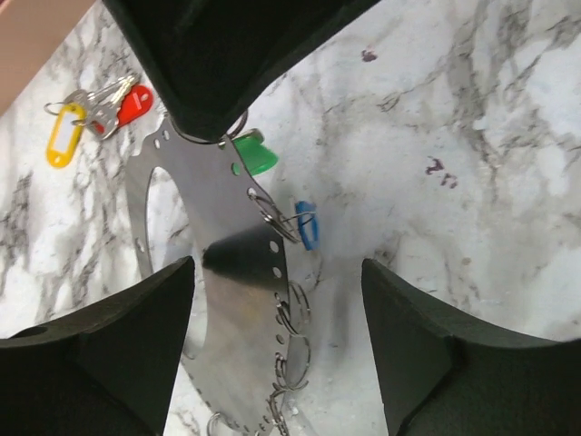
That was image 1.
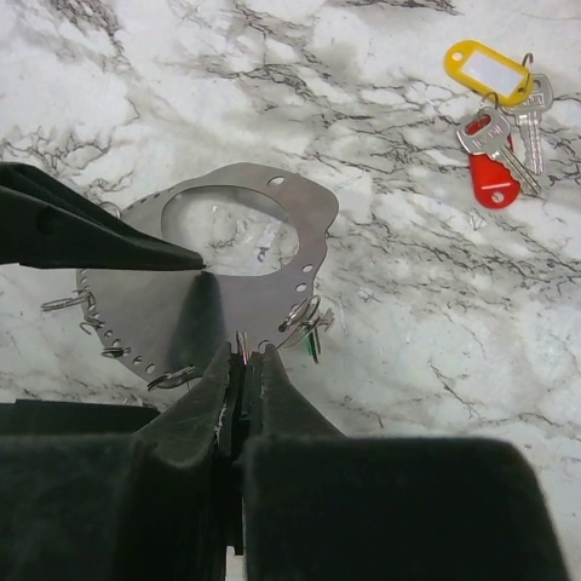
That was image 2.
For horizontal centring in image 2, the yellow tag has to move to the left.
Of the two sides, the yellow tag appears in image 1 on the left.
